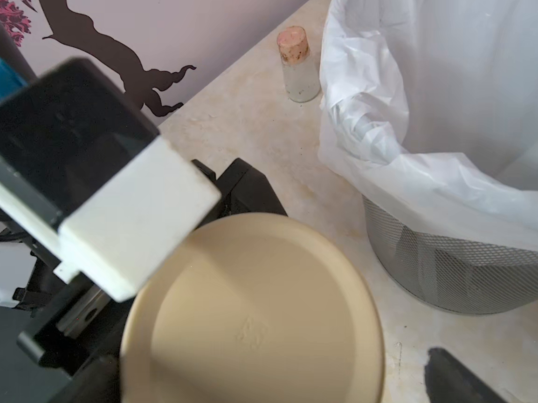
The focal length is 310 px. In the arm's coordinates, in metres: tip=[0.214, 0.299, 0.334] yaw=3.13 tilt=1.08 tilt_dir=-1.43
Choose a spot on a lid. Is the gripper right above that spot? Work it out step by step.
Lid: pixel (252, 349)
Going straight down, the gripper lands at: (274, 371)
Gap right in the image ≈ -0.005 m
Gap up in the image ≈ 0.004 m
Image right, in the arm's axes = (cos(yaw), sin(yaw)) = (cos(3.13), sin(3.13)) = (-1.000, 0.012)
Image up, in the arm's axes = (-sin(yaw), cos(yaw)) = (-0.012, -1.000)
Move = gap right × image right + gap up × image up = -0.005 × (-1.000, 0.012) + 0.004 × (-0.012, -1.000) = (0.005, -0.004) m
New position = tip + move = (0.214, 0.299) + (0.005, -0.004) = (0.219, 0.295) m
Distance to move = √(0.005² + (-0.004)²) = 0.006 m
Lined up (within 0.02 m)? 0.006 < 0.02, so yes
